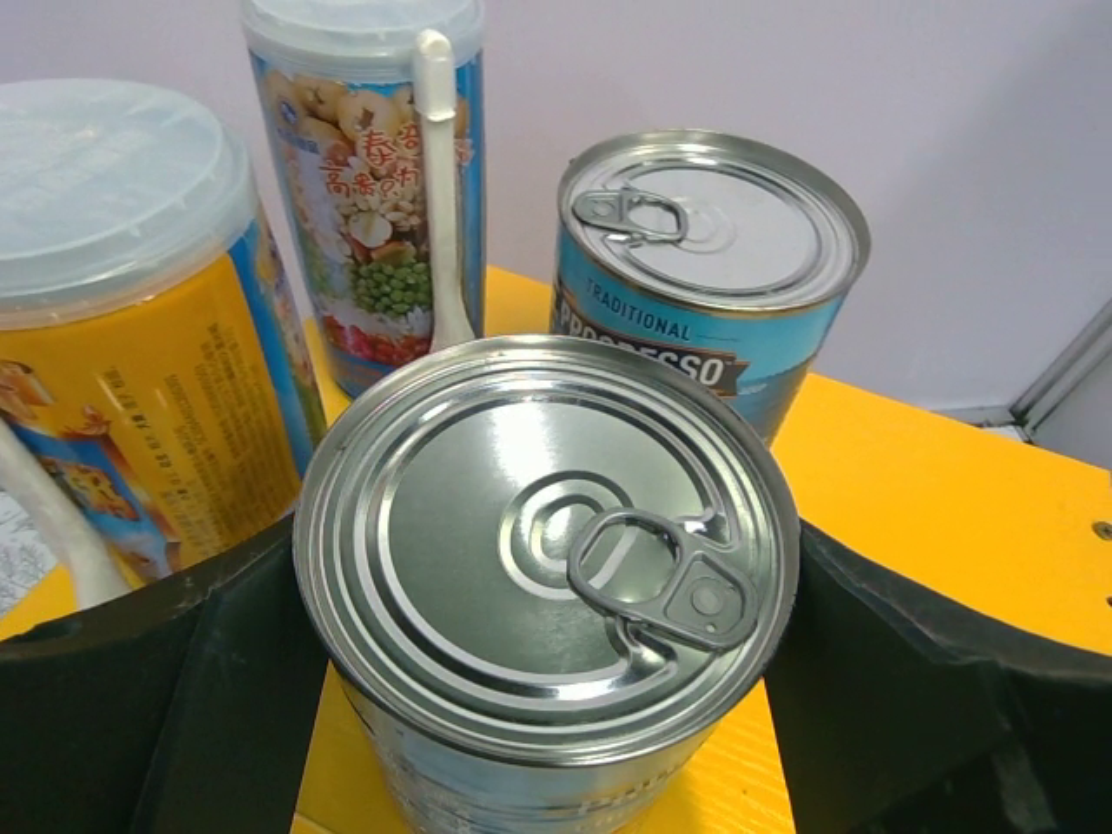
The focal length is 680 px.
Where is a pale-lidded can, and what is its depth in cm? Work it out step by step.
Position in the image: (546, 539)
Edge pixels: (343, 676), (778, 472)
Size in pixels = sqrt((778 - 343)**2 + (676 - 472)**2) = 480 px
Real size ~ 7.9 cm
Distance = focal length * real size / size in pixels = 680 * 7.9 / 480 = 11.2 cm
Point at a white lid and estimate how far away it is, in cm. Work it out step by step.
Position in the image: (344, 39)
Edge pixels: (249, 40), (480, 40)
Size in pixels = 480 - 249 = 231 px
Real size ~ 6.0 cm
Distance = focal length * real size / size in pixels = 680 * 6.0 / 231 = 17.7 cm
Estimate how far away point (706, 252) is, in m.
0.179
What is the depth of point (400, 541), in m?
0.110
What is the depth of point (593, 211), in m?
0.185
